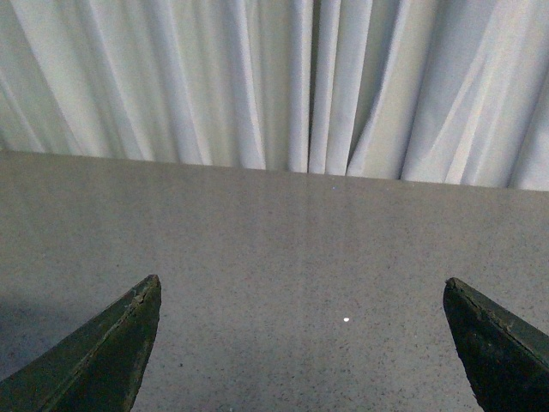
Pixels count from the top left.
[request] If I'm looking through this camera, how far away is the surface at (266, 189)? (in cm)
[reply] about 64.0 centimeters
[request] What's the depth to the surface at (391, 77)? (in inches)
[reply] about 21.3 inches
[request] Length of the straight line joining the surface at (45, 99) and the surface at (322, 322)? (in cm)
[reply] about 75.5 centimeters
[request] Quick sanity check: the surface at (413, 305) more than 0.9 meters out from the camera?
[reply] nope
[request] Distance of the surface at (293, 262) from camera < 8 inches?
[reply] nope
